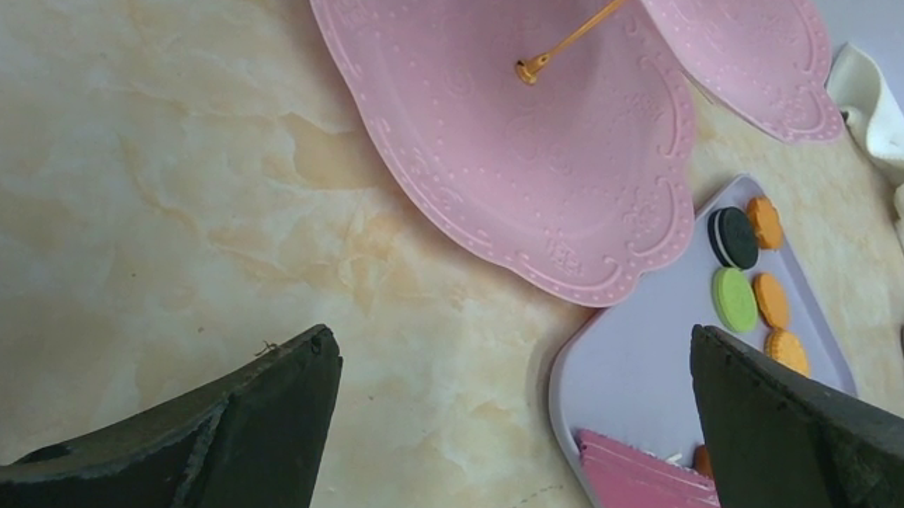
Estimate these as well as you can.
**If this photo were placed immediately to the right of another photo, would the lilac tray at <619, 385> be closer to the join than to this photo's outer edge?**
No.

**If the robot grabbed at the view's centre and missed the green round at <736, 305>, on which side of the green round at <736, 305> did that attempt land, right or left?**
Left.

